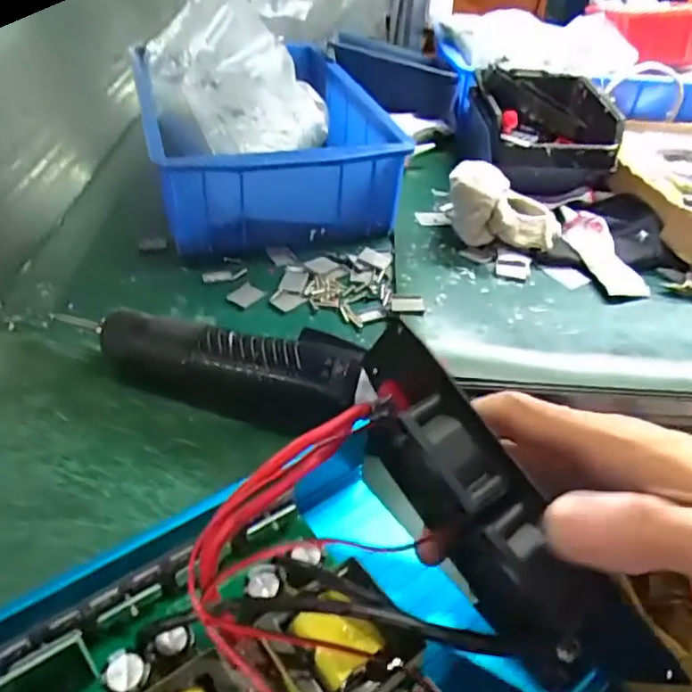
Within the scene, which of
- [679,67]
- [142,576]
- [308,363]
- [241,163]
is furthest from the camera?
[679,67]

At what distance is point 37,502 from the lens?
28.9 centimetres

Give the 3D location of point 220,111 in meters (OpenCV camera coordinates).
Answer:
(-0.104, -0.195, 0.491)

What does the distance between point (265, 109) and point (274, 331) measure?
0.706ft

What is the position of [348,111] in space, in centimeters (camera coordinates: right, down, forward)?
(0.2, -21.3, 53.7)

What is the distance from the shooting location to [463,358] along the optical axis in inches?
16.29

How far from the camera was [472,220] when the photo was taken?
1.566 feet

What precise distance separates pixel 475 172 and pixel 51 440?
363 mm

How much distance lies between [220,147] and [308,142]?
0.089 meters

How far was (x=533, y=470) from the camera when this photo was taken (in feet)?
0.701

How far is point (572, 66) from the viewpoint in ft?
1.996

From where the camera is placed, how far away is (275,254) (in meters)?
0.470

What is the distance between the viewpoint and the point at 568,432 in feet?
0.696

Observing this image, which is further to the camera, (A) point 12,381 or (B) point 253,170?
(B) point 253,170

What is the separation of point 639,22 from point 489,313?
0.380 metres

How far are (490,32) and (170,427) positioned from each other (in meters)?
0.539

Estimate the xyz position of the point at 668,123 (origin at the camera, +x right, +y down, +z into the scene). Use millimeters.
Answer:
(342, -236, 626)

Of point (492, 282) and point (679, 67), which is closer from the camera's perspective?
point (492, 282)

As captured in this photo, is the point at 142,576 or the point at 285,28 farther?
the point at 285,28

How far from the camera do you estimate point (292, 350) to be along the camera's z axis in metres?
0.332

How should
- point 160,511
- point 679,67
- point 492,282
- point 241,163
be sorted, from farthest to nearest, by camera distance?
point 679,67
point 492,282
point 241,163
point 160,511

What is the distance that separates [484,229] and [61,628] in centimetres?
39.8

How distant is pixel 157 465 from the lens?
31.4cm
